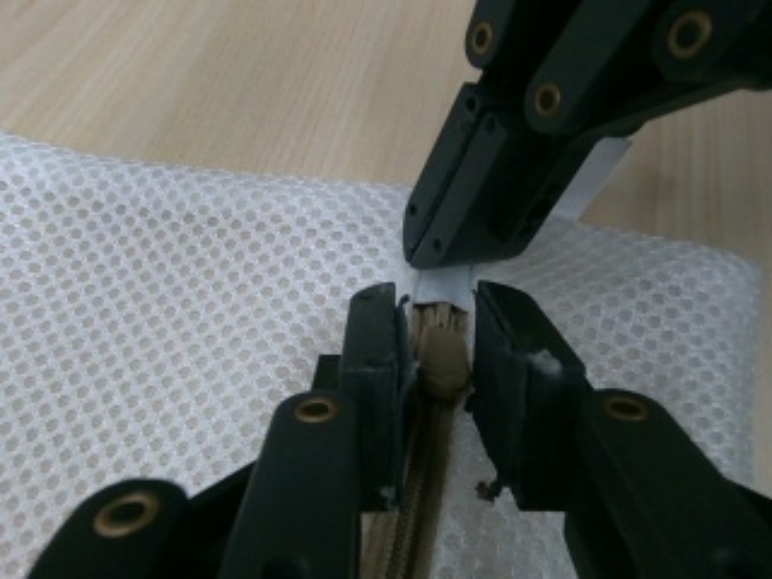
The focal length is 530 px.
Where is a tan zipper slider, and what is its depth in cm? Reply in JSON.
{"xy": [440, 363], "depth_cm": 9.6}
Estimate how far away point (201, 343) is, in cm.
11.7
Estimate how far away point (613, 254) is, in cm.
12.1
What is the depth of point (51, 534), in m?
0.101
